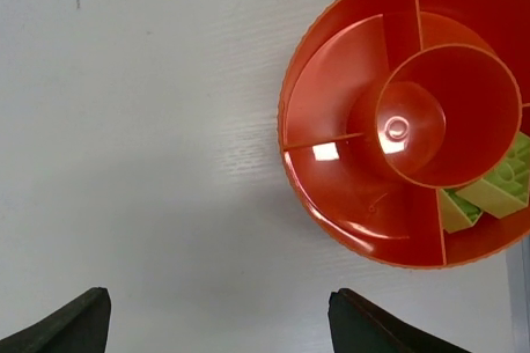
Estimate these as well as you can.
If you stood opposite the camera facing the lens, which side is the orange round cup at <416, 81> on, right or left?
left
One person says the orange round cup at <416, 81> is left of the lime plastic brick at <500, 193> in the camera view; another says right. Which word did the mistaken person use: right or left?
right
